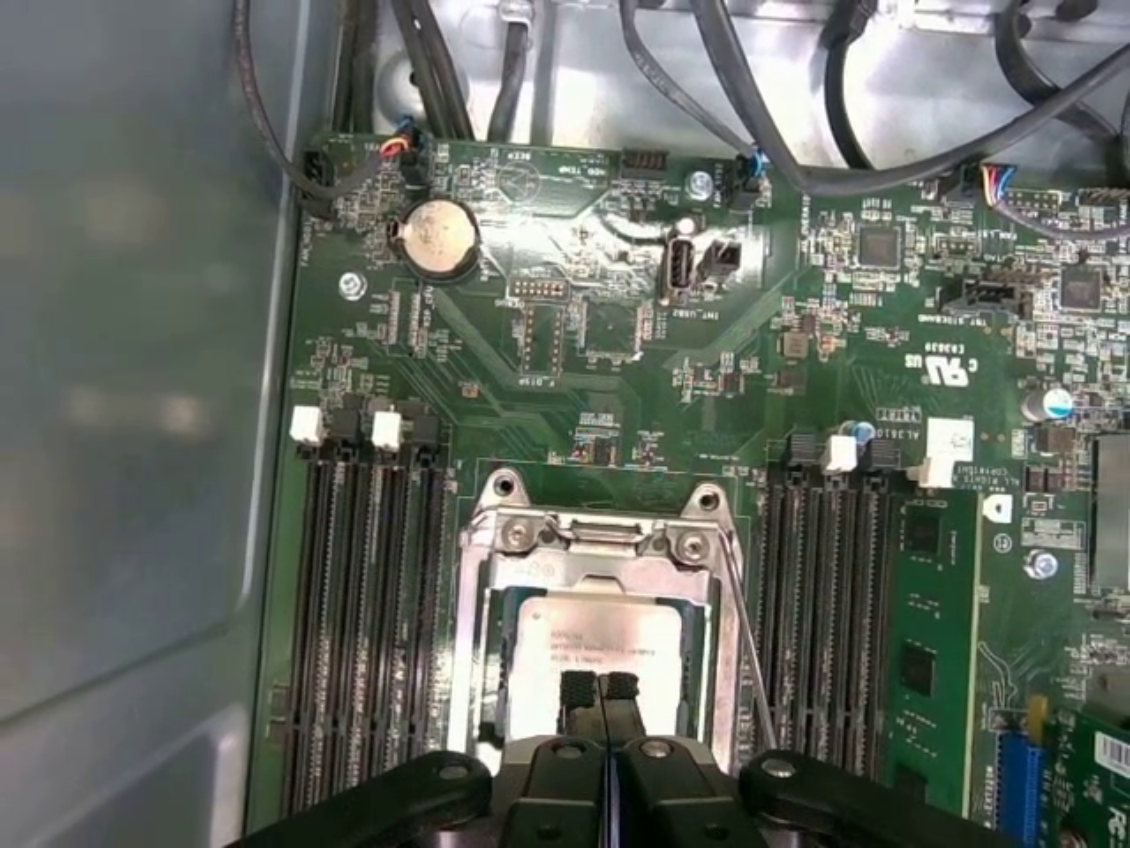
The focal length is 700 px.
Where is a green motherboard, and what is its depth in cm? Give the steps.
Location: (661, 325)
Edges: (277, 483), (1092, 499)
Apparent size = √((1092 - 277)² + (499 - 483)²) = 815 px
Actual size ≈ 22.4 cm
Depth = focal length · actual size / apparent size = 700 · 22.4 / 815 = 19.2 cm
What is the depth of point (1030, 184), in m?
0.20
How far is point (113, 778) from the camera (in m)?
0.13
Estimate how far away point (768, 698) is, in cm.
18.6
